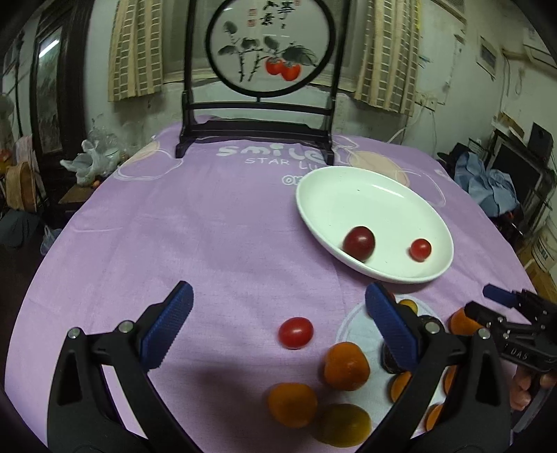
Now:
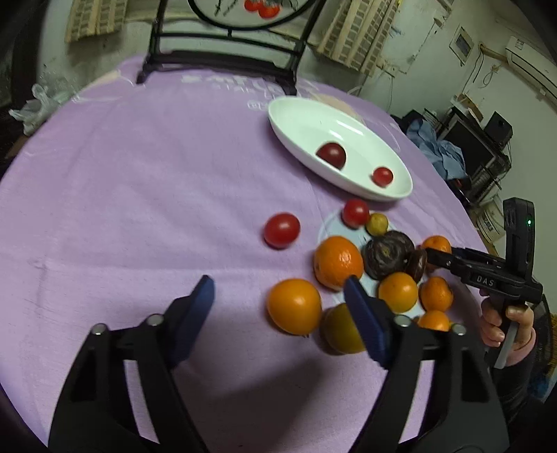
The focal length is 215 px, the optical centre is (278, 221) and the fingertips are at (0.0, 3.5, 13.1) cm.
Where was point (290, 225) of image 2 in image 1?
[303, 330]
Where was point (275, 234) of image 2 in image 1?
[288, 337]
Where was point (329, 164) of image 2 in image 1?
[353, 258]
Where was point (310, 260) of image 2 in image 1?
[323, 358]
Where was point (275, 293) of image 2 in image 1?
[273, 394]
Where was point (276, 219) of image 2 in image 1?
[290, 325]
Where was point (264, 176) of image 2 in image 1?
[288, 269]
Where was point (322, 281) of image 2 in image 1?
[328, 381]
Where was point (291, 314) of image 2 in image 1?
[285, 413]
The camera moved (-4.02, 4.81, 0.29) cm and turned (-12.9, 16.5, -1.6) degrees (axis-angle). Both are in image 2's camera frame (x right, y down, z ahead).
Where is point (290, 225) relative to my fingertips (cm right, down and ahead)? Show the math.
In image 1: (303, 330)
Lens distortion: large, but it mostly cancels out here
Corrected for the turn = (303, 330) rotated by (12.9, -16.5, 1.6) degrees = (239, 275)
Disparity in x = 239 − 290 = -51 px
Pixels from centre = 239 − 278 = -39 px
Depth = (focal length × move right − pixels from centre × move ahead) / disparity = (215 × (-4.02) − (-39) × 0.29) / (-51) = (-864.3 − (-11.31)) / (-51) = -852.99 / (-51) = 16.7 cm
Right of the camera = (x − centre x) × depth / focal length = (290 − 278) × 16.7 / 215 = 0.9 cm
Down from the camera = (y − centre y) × depth / focal length = (225 − 221) × 16.7 / 215 = 0.3 cm
From the fingertips = (right, down, depth) − fingertips = (0.9, 0.3, 16.7) − (0.0, 3.5, 13.1) = (0.9, -3.2, 3.6) cm
Between the fingers? no
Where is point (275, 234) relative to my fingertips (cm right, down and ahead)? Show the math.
In image 1: (288, 337)
Lens distortion: large, but it mostly cancels out here
Corrected for the turn = (288, 337) rotated by (12.9, -16.5, 1.6) degrees = (224, 282)
Disparity in x = 224 − 275 = -51 px
Pixels from centre = 224 − 278 = -54 px
Depth = (focal length × move right − pixels from centre × move ahead) / disparity = (215 × (-4.02) − (-54) × 0.29) / (-51) = (-864.3 − (-15.66)) / (-51) = -848.64 / (-51) = 16.6 cm
Right of the camera = (x − centre x) × depth / focal length = (275 − 278) × 16.6 / 215 = -0.2 cm
Down from the camera = (y − centre y) × depth / focal length = (234 − 221) × 16.6 / 215 = 1.0 cm
From the fingertips = (right, down, depth) − fingertips = (-0.2, 1.0, 16.6) − (0.0, 3.5, 13.1) = (-0.2, -2.5, 3.5) cm
Between the fingers? no
